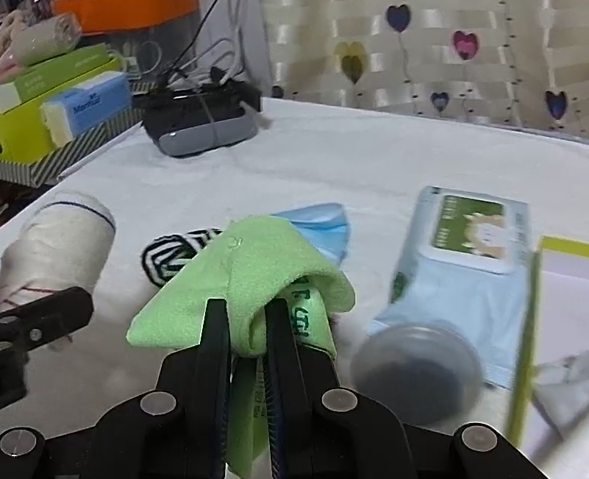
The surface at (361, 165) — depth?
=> 0.498 meters
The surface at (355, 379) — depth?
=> 0.217 meters
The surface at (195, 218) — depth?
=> 0.439 meters
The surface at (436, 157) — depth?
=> 0.499 meters
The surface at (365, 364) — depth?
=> 0.223 meters
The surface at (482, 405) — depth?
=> 0.252 meters
